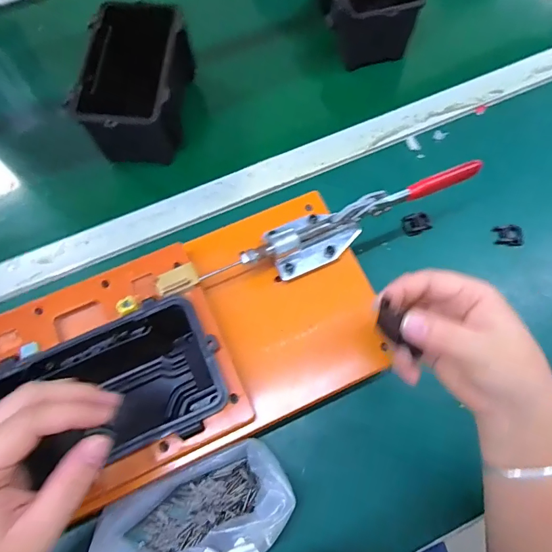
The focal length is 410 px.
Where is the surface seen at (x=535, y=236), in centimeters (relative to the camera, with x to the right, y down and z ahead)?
(30.0, -4.5, 46.5)

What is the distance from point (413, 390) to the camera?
1.312ft

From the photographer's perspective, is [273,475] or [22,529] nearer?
[22,529]

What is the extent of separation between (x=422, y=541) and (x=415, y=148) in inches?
17.02

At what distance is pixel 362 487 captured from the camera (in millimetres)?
379

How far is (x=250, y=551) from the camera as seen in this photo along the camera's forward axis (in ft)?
1.045

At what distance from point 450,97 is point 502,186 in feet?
0.471

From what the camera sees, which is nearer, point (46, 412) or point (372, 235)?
point (46, 412)

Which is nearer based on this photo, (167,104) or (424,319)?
(424,319)

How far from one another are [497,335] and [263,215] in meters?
0.235

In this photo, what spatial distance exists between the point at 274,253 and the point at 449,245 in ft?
0.776

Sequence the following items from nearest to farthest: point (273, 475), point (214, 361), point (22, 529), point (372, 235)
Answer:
point (22, 529)
point (214, 361)
point (273, 475)
point (372, 235)

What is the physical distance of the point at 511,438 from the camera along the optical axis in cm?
27.4

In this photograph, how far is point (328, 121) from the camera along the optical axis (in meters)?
0.670

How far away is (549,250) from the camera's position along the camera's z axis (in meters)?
0.457

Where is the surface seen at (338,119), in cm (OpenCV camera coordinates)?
(10.1, -24.8, 67.1)

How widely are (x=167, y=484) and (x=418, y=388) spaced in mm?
254

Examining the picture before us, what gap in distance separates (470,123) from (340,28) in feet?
0.657

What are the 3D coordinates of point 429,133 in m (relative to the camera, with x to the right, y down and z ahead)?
(0.192, -0.177, 0.516)

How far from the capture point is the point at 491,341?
0.243 m

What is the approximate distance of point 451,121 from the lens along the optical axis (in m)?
0.522

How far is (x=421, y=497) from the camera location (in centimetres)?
36.8

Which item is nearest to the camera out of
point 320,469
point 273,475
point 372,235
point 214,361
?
point 214,361
